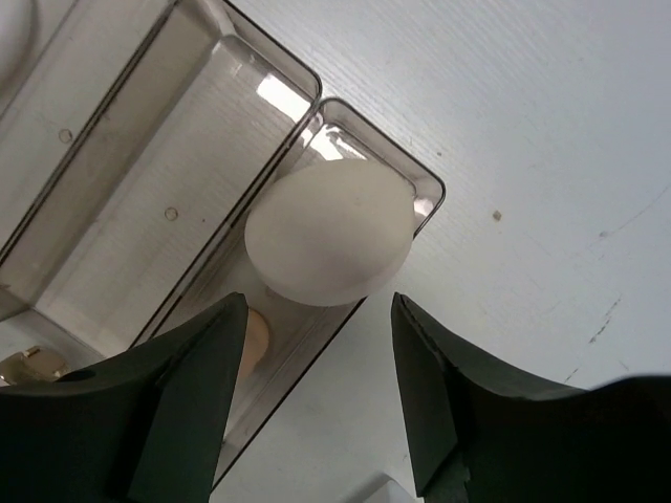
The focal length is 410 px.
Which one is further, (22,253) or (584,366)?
(584,366)

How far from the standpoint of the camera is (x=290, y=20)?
24.4 cm

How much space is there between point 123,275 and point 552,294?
0.940 ft

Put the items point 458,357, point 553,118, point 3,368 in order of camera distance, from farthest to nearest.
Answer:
1. point 553,118
2. point 3,368
3. point 458,357

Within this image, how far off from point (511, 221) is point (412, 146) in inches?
3.21

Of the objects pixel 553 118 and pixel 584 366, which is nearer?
pixel 553 118

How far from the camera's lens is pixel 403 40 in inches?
9.74

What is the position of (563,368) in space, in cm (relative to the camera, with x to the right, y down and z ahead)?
(16.0, 7.8, 28.6)

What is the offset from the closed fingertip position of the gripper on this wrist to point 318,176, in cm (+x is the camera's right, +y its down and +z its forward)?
(-0.3, -6.1, 7.7)

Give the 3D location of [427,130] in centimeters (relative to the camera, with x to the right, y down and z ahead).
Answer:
(5.7, -8.0, 25.7)

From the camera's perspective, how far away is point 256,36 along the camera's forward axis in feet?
0.70

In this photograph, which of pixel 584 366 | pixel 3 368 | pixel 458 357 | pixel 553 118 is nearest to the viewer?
pixel 458 357

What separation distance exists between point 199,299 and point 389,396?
5.75 inches

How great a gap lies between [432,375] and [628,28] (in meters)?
0.28

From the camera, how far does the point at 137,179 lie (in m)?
0.26

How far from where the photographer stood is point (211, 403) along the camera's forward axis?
108mm

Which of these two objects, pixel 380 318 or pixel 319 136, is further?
pixel 380 318

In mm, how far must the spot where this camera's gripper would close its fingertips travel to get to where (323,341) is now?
134

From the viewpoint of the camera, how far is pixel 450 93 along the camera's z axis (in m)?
0.25

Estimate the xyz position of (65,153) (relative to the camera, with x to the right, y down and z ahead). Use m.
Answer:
(-0.169, -0.065, 0.254)

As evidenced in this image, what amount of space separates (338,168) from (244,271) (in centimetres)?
9.4

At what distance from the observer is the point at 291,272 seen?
7.35 inches

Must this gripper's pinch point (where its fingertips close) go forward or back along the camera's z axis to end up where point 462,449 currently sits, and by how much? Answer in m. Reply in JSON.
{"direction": "back", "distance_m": 0.081}

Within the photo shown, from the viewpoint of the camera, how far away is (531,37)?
24.9cm

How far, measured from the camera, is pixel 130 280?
268mm

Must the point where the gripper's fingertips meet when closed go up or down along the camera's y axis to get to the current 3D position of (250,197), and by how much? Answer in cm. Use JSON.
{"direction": "up", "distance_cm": 5.3}

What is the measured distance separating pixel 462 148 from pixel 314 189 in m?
0.10
